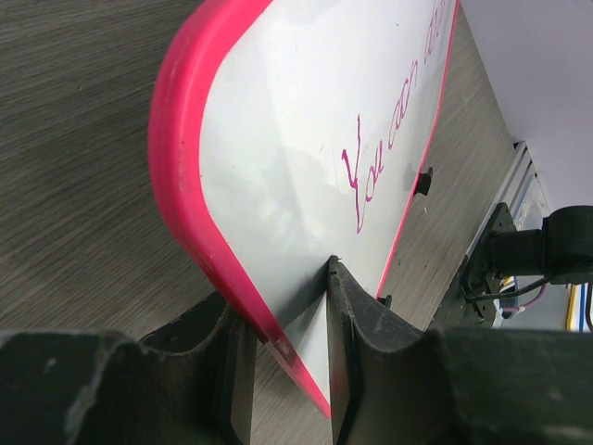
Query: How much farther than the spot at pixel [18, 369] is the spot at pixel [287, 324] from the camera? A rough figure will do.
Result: around 9 centimetres
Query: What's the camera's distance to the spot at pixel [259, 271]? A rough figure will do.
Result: around 10 centimetres
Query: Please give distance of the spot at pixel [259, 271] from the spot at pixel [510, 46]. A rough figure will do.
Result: around 71 centimetres
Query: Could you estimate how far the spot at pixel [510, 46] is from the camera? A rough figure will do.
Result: around 62 centimetres
